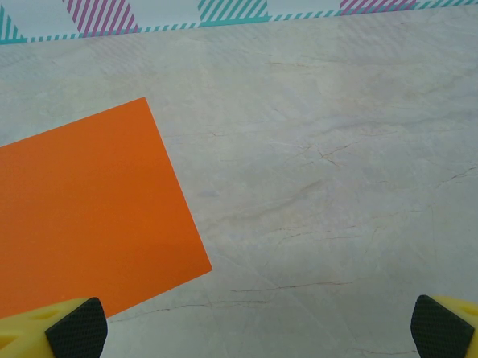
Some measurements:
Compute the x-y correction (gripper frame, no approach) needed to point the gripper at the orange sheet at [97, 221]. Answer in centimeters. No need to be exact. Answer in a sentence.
The in-plane displacement from the gripper axis to the orange sheet at [97, 221] amounts to 11 cm left and 4 cm down.
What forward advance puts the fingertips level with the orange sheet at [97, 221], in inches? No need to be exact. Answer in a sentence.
Projected onto the approach axis, the distance from the fingertips to the orange sheet at [97, 221] comes to 4 in.
